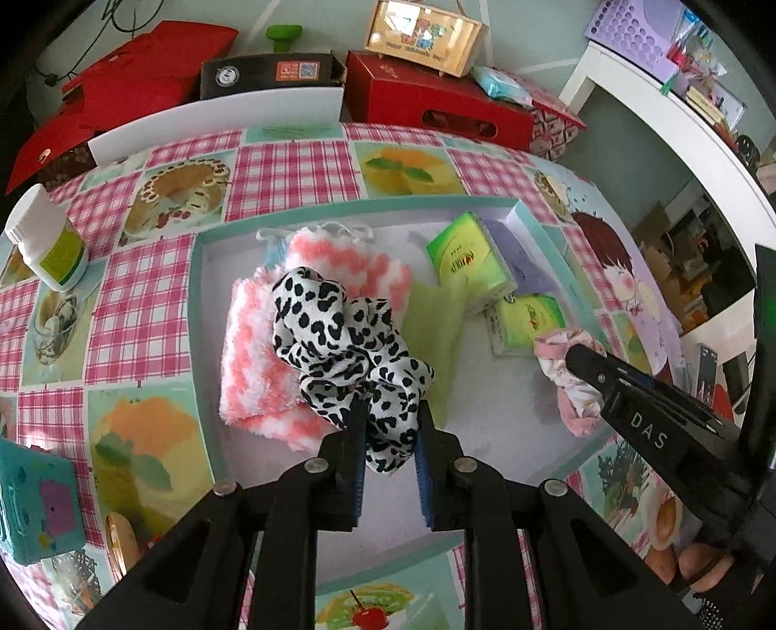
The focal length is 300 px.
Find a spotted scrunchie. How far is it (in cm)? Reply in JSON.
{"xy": [349, 339], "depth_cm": 10.7}
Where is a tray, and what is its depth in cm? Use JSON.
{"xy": [203, 243], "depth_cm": 17.1}
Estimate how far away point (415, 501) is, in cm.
15.4
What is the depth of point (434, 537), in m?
0.147
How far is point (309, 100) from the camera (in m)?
0.293
